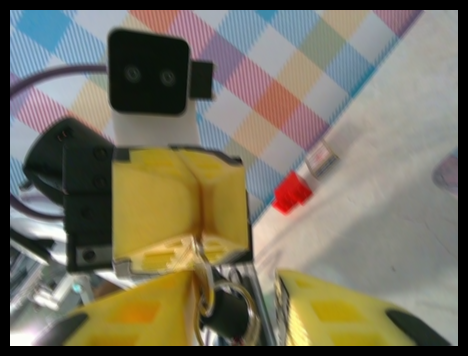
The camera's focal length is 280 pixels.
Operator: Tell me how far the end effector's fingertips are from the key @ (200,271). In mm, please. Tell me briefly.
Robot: The gap from the gripper tips to the key @ (200,271) is around 14 mm.
